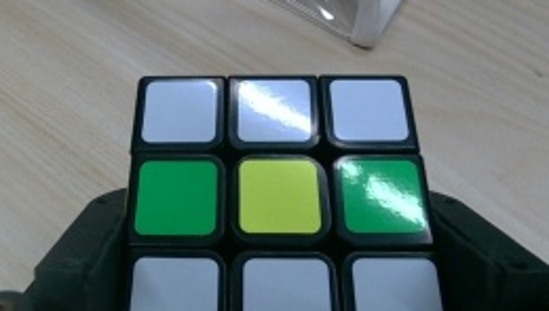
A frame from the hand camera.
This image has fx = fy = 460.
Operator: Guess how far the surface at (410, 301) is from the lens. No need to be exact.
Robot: 3 inches
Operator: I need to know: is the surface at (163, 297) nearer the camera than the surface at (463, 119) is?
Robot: yes
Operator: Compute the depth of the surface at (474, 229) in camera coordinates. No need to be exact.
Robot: 3 inches
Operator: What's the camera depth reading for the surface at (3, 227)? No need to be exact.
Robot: 6 inches
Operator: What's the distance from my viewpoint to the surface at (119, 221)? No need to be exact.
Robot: 3 inches
